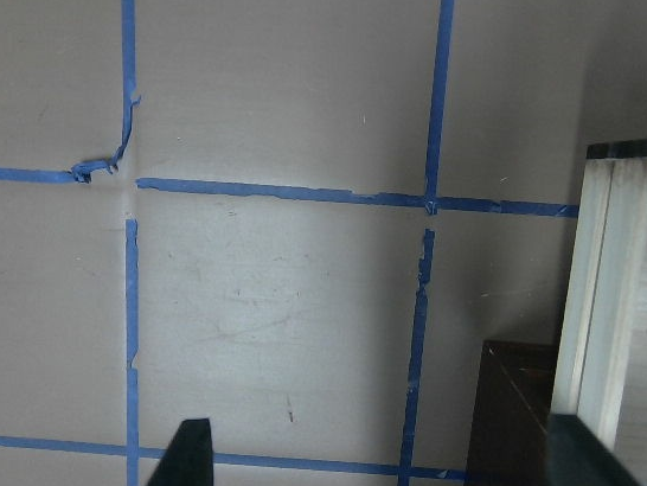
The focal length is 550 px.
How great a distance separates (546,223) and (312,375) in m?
0.23

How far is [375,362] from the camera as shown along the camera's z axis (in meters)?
0.47

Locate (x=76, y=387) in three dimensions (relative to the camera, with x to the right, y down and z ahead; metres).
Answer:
(-0.214, 0.125, 0.482)

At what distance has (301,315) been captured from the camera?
460mm

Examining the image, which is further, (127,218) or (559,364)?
(127,218)

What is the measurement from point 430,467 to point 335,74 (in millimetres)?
343

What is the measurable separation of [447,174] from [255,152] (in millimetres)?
153

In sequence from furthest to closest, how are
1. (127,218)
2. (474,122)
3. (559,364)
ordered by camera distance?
(127,218)
(474,122)
(559,364)

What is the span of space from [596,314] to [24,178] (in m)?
0.43

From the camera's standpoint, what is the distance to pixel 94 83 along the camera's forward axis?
429 millimetres

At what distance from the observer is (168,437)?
488 mm

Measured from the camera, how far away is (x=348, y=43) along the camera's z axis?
414 millimetres

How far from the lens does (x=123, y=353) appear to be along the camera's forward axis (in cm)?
47.4

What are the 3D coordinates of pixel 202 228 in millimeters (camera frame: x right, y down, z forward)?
(-99, -12, 449)

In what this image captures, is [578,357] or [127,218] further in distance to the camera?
[127,218]

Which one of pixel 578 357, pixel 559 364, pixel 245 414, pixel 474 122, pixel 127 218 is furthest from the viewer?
pixel 245 414

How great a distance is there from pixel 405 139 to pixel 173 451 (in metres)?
0.34

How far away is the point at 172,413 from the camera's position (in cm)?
48.3

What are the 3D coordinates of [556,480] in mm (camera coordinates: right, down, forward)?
(59, 61, 140)

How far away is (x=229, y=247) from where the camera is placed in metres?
0.45

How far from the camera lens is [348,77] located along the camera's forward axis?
1.377ft

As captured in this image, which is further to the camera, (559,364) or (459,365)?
(459,365)

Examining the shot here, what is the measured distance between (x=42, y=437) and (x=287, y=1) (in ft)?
1.40
